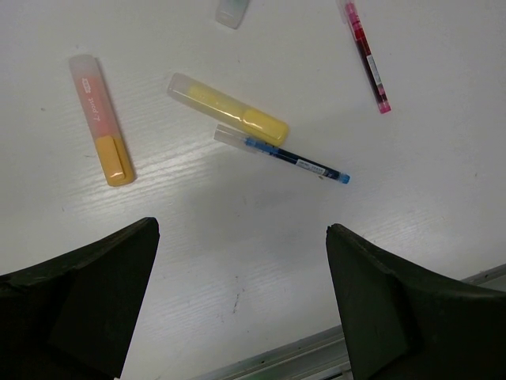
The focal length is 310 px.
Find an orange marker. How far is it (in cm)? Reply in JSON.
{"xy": [101, 119], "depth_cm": 27.5}
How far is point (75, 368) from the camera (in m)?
0.085
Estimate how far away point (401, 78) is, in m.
0.316
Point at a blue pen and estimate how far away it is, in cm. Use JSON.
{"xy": [281, 156], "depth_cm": 30.2}
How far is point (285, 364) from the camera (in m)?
0.330
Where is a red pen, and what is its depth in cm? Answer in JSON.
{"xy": [367, 55], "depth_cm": 30.4}
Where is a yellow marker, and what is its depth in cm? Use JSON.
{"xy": [228, 108], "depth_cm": 28.8}
